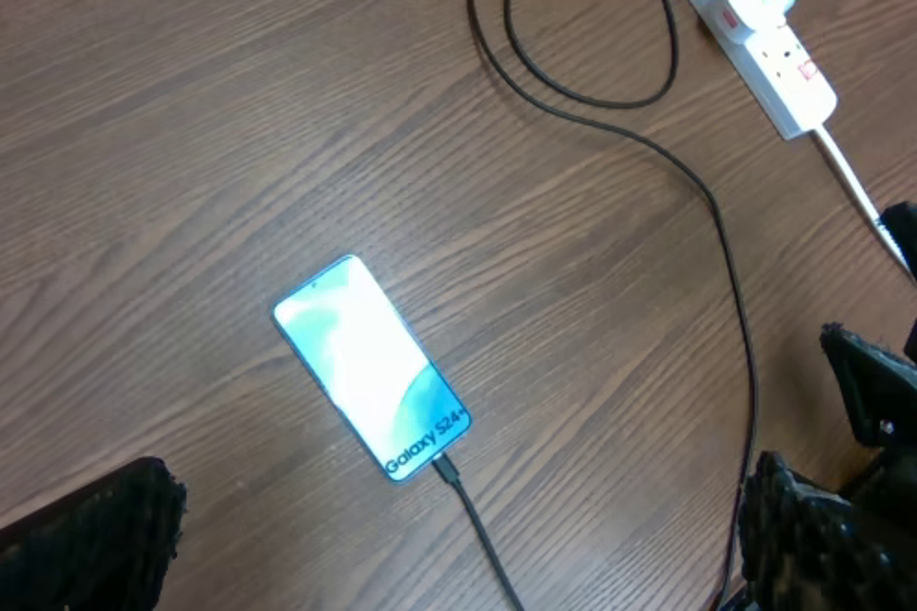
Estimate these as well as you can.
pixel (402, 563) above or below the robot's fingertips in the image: Below
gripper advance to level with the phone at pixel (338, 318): 31.3 cm
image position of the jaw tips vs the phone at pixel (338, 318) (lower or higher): Lower
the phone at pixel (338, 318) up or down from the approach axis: Down
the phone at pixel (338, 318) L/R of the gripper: Left
